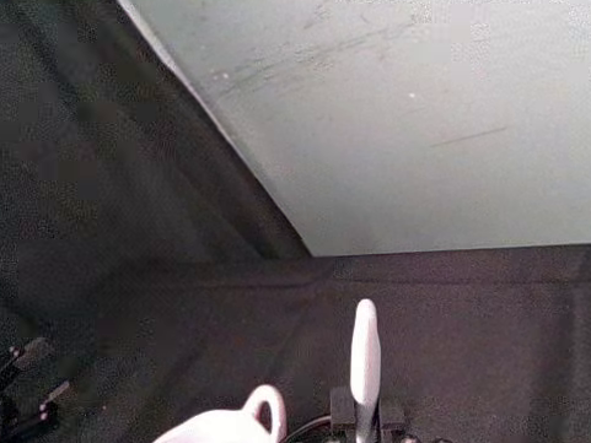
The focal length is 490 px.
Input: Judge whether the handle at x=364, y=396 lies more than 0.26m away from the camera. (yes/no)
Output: no
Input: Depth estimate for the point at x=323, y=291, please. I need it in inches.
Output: 19.9in
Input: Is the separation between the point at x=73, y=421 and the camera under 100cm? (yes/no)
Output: yes
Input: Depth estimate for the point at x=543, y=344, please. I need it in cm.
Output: 31.6cm
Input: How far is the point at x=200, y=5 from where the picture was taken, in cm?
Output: 79.0cm
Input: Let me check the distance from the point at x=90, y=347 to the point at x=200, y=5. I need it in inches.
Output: 22.0in
